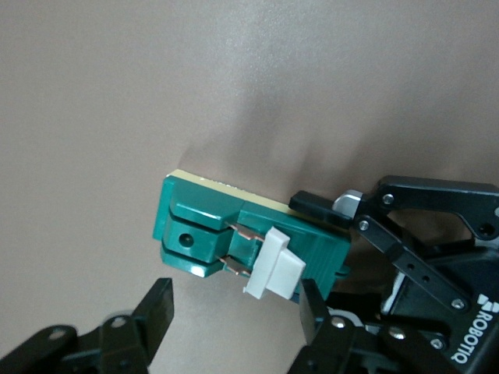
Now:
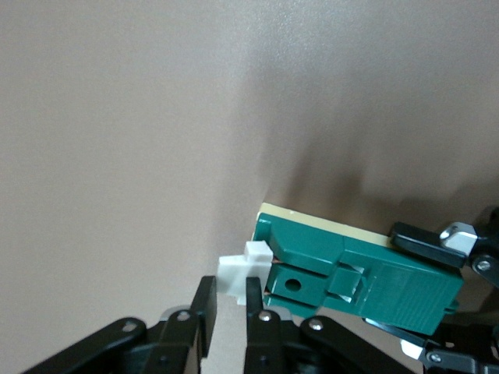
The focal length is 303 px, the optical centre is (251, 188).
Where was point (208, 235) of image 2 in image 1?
[126, 202]
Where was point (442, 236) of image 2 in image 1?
[335, 201]
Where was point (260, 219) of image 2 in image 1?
[166, 180]
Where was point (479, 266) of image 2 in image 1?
[360, 226]
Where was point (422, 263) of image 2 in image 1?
[316, 227]
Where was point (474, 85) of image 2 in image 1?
[364, 61]
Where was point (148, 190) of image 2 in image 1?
[68, 154]
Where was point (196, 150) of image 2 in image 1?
[114, 115]
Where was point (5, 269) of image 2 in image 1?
out of view
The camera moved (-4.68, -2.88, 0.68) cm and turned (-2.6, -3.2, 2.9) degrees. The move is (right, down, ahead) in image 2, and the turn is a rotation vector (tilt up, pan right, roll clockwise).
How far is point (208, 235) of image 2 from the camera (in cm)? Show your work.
Match in image 1: (126, 202)
Lens distortion: small
Corrected for the turn = (126, 202) rotated by (2.6, 3.2, -2.9) degrees = (146, 194)
Parallax in x = 146 - 208 = -62 px
Pixels from centre = 146 - 251 = -105 px
Depth = (focal length · move right - pixels from centre · move ahead) / parallax = (303 · (-4.68) - (-105) · 0.68) / (-62) = (-1418.04 - (-71.4)) / (-62) = -1346.64 / (-62) = 21.7 cm
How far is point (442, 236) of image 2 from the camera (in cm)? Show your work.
Match in image 1: (335, 201)
Lens distortion: small
Corrected for the turn = (335, 201) rotated by (2.6, 3.2, -2.9) degrees = (354, 183)
Parallax in x = 354 - 442 = -88 px
Pixels from centre = 354 - 251 = 103 px
Depth = (focal length · move right - pixels from centre · move ahead) / parallax = (303 · (-4.68) - 103 · 0.68) / (-88) = (-1418.04 - 70.04) / (-88) = -1488.08 / (-88) = 16.9 cm
